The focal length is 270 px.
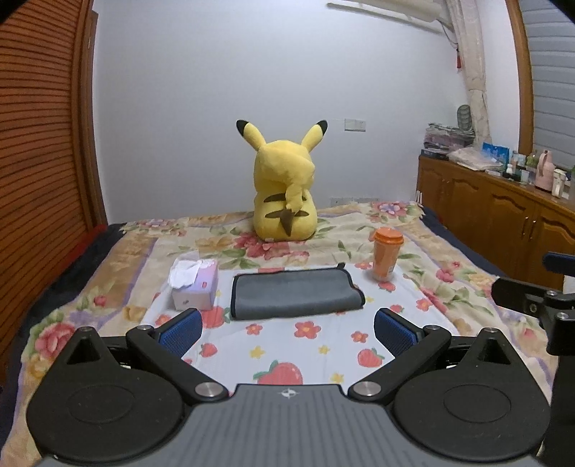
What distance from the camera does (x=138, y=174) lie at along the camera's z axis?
64.72 inches

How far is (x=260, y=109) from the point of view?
5.278 feet

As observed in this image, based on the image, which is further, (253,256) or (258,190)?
(258,190)

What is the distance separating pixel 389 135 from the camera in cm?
179.3

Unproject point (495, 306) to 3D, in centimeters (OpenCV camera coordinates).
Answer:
(56.0, 15.8, 56.3)

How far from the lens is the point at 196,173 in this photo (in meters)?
1.722

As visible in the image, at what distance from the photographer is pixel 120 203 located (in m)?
1.707

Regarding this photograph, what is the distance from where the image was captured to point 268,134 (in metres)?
1.696

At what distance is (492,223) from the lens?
3.986 ft

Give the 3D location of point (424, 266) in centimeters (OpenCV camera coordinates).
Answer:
(42.1, 5.5, 77.3)

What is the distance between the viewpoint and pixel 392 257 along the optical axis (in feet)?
2.096

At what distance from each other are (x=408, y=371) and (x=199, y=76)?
6.296 ft

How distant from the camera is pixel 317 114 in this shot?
1.678 meters

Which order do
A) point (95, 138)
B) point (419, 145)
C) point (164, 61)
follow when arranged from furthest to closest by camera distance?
point (419, 145) > point (95, 138) > point (164, 61)

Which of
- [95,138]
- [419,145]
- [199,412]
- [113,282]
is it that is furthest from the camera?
[419,145]

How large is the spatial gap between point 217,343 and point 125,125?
1.774 metres

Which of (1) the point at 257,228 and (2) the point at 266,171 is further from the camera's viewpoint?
(1) the point at 257,228

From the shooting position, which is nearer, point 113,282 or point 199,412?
point 199,412

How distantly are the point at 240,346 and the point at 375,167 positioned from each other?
1.796 m

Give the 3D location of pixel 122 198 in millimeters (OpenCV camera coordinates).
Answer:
(-1266, -382, 1691)

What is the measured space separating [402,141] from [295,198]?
1449 millimetres

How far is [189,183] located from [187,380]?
1.880m

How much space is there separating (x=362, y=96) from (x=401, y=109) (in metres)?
0.339
